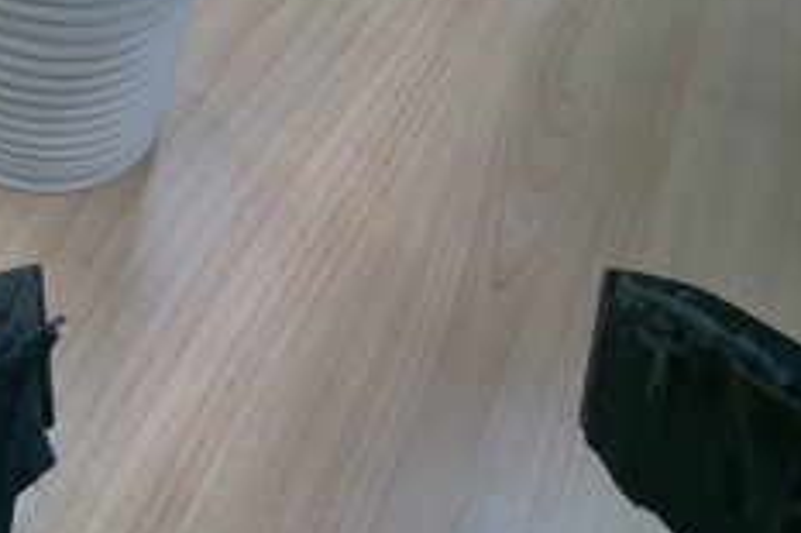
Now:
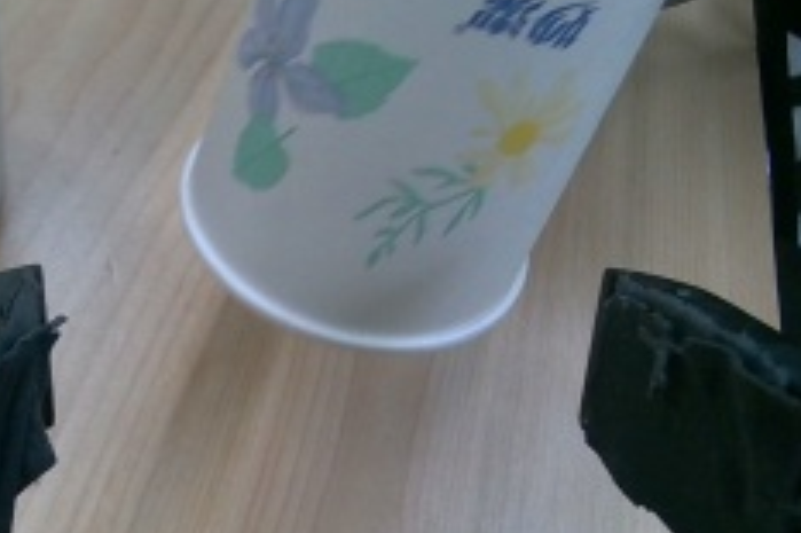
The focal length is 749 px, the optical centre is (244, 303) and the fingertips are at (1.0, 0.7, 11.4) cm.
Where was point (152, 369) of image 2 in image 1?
[272, 303]
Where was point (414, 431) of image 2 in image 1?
[494, 394]
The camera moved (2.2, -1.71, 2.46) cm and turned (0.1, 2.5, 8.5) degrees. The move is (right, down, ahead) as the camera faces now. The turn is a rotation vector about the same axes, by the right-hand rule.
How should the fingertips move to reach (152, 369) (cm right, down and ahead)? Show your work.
In image 1: (272, 303)
Lens distortion: small
With the camera's turn undone = (272, 303) rotated by (-0.1, -2.5, -8.5) degrees = (239, 303)
Parallax in x = 239 − 152 = 87 px
Pixels from centre = 239 − 244 = -5 px
Depth = (focal length × move right − pixels from centre × move ahead) / parallax = (749 × 2.2 − (-5) × 2.46) / 87 = (1647.8 − (-12.3)) / 87 = 1660.1 / 87 = 19.1 cm
Right of the camera = (x − centre x) × depth / focal length = (152 − 244) × 19.1 / 749 = -2.3 cm
Down from the camera = (y − centre y) × depth / focal length = (369 − 303) × 19.1 / 749 = 1.7 cm
Offset = (right, down, depth) − fingertips = (-2.3, 1.7, 19.1) − (1.0, 0.7, 11.4) = (-3.3, 1.0, 7.7) cm
Between the fingers? no
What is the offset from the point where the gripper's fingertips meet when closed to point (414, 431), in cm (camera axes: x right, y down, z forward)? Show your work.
In image 1: (494, 394)
Lens distortion: small
With the camera's turn undone = (494, 394) rotated by (-0.1, -2.5, -8.5) degrees = (469, 359)
Parallax in y = 359 − 431 = -72 px
Pixels from centre = 359 − 303 = 56 px
Depth = (focal length × move down − pixels from centre × move ahead) / parallax = (749 × (-1.71) − 56 × 2.46) / (-72) = (-1280.79 − 137.76) / (-72) = -1418.55 / (-72) = 19.7 cm
Right of the camera = (x − centre x) × depth / focal length = (414 − 244) × 19.7 / 749 = 4.5 cm
Down from the camera = (y − centre y) × depth / focal length = (431 − 303) × 19.7 / 749 = 3.4 cm
Offset = (right, down, depth) − fingertips = (4.5, 3.4, 19.7) − (1.0, 0.7, 11.4) = (3.5, 2.7, 8.3) cm
Between the fingers? no
